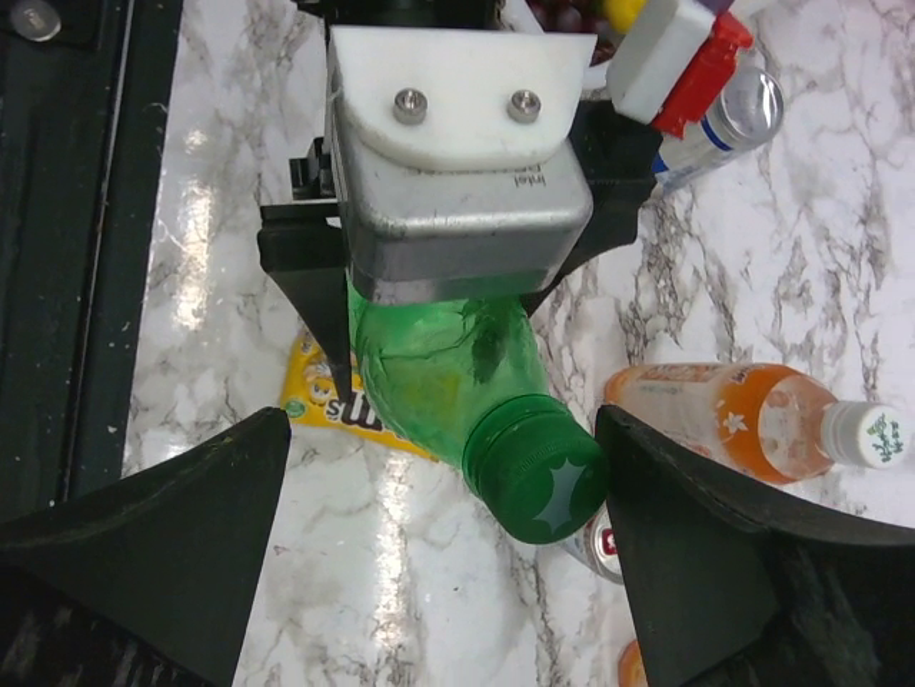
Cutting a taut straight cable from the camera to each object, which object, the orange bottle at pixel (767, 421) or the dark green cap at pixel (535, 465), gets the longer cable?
the orange bottle

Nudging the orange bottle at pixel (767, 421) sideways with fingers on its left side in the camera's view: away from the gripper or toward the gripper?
away from the gripper

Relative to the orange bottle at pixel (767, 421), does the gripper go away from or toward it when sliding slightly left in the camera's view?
away from

